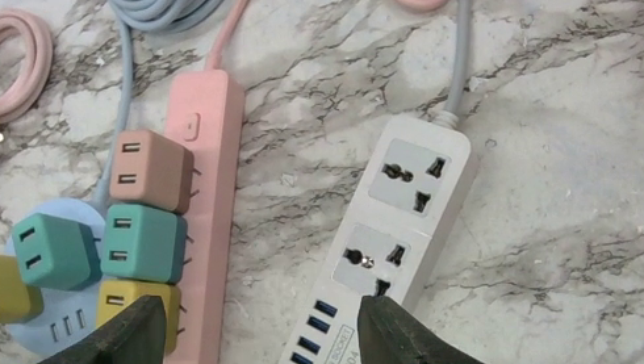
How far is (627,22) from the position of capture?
31.4 cm

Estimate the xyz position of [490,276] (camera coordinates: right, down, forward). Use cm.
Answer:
(9.0, 5.1, 30.5)

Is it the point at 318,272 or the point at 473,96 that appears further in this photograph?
the point at 473,96

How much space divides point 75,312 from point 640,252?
329 mm

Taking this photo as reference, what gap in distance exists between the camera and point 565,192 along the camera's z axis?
11.96 inches

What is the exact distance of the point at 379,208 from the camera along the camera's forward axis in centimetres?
30.4

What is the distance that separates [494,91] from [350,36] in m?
0.097

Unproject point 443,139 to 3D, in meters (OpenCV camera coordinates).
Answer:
(0.062, -0.021, 0.301)

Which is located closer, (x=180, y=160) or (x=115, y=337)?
(x=115, y=337)

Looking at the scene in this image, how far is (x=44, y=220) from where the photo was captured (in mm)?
325

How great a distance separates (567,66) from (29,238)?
12.52 inches

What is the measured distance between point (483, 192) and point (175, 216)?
17.5 centimetres

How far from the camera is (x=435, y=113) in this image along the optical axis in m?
0.338

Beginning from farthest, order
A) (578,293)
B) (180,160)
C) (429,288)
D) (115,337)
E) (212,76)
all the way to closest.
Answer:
(212,76) > (180,160) > (429,288) > (578,293) > (115,337)

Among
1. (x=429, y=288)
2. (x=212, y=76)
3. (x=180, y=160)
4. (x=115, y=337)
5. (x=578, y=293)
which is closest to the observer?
(x=115, y=337)

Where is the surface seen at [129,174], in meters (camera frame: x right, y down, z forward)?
(-0.107, -0.004, 0.312)

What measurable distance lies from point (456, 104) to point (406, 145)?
0.151 feet

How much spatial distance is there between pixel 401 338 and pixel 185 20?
35.1cm

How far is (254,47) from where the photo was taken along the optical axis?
0.392 metres

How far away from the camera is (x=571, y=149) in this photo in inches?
12.13

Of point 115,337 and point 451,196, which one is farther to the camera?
point 451,196

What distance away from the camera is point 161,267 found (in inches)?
12.43

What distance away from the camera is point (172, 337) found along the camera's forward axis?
325mm
